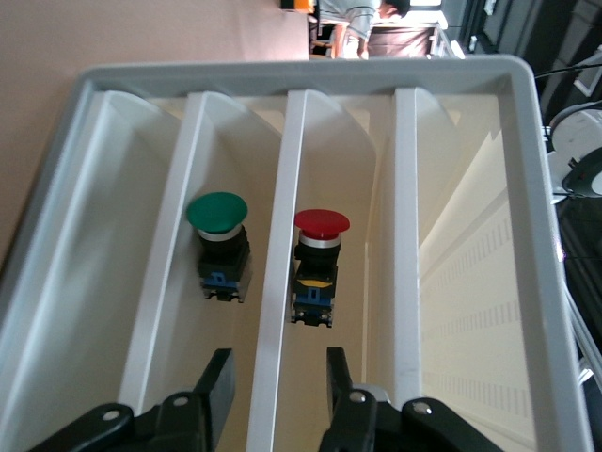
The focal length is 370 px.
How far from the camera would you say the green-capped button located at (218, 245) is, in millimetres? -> 238mm.
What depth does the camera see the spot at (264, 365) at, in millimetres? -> 179mm.
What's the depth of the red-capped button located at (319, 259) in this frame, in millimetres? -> 243mm.
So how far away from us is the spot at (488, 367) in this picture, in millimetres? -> 237mm.
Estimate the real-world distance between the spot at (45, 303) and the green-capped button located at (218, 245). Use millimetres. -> 101mm.
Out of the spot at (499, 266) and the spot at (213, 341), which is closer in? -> The spot at (499, 266).
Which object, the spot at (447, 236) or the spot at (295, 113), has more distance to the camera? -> The spot at (447, 236).
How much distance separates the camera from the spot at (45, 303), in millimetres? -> 203mm.
